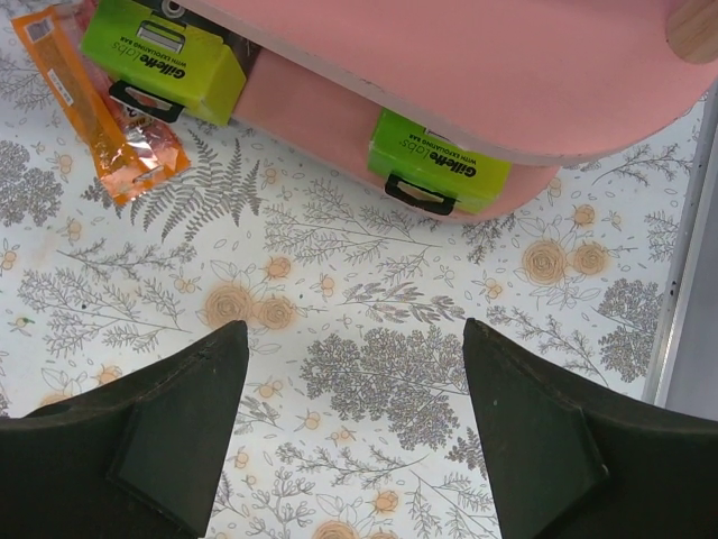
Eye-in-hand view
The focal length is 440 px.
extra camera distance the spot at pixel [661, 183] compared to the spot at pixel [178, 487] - 30.0 centimetres.
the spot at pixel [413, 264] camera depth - 38.6 centimetres.
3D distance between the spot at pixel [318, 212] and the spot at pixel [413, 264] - 9.5 centimetres.
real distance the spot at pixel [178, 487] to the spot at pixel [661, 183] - 45.0 centimetres.
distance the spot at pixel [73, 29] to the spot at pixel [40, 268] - 20.7 centimetres.
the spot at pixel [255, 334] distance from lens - 38.1 centimetres.
